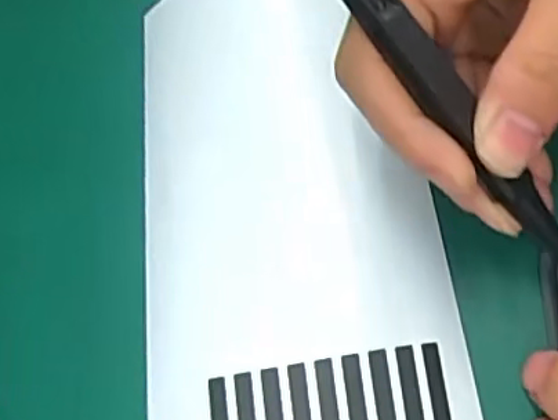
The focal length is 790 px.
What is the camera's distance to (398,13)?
18.6cm

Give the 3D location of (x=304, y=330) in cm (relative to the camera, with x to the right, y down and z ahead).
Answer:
(0.8, 3.3, 21.7)

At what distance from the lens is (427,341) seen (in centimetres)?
21.3

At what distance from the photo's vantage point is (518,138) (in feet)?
0.60

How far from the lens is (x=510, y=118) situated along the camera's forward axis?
0.18 m

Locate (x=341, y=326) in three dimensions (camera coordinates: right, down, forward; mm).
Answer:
(18, 32, 216)

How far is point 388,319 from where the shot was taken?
8.47 inches

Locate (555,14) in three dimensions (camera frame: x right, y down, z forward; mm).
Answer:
(65, -46, 177)

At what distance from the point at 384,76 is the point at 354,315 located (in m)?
0.07

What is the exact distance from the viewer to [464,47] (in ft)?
0.73

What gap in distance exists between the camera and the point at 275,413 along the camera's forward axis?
21.4 cm

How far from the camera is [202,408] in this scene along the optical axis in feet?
0.72

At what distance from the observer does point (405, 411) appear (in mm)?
208
